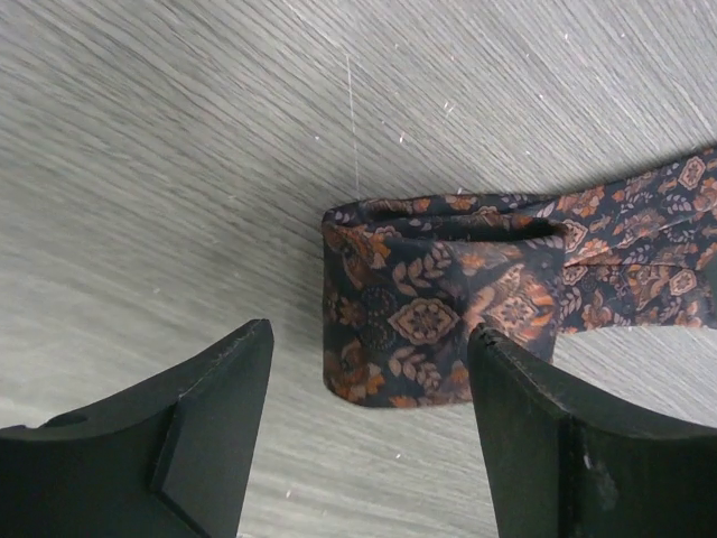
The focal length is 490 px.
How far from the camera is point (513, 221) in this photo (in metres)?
0.17

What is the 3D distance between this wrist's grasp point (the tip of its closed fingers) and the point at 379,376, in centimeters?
1.4

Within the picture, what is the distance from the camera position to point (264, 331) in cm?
14.5

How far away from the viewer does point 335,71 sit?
0.17 meters

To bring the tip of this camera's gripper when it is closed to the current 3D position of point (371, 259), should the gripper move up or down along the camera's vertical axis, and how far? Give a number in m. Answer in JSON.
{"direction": "up", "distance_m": 0.023}

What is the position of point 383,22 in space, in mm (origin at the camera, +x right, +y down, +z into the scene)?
(9, -85, 167)

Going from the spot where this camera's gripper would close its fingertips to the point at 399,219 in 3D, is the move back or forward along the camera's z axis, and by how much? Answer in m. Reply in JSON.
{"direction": "forward", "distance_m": 0.027}

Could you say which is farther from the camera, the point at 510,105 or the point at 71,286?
the point at 510,105

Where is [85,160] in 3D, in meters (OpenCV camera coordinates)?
(-0.080, -0.032, 0.145)

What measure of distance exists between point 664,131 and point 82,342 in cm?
26.9

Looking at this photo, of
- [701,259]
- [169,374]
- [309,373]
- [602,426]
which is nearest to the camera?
[602,426]

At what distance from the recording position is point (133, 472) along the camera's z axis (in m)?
0.07

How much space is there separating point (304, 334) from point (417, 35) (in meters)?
0.12

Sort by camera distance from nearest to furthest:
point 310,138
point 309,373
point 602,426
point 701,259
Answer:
1. point 602,426
2. point 310,138
3. point 309,373
4. point 701,259

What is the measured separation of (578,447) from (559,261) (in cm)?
9.9

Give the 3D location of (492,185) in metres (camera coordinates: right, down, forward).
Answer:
(0.057, -0.035, 0.203)

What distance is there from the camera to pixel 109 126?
0.14 metres

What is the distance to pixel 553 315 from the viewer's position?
0.16 metres

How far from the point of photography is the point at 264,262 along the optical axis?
17.5 centimetres

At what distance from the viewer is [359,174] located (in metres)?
0.18

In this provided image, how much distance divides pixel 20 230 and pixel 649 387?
325 mm

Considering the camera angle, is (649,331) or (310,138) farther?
(649,331)

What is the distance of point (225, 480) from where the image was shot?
0.11 meters

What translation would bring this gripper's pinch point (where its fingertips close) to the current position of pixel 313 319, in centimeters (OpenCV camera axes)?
(-2.0, 0.0, 4.0)

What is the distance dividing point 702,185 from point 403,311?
20.4cm

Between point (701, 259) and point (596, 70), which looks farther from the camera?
point (701, 259)

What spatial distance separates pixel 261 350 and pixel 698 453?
11.3cm
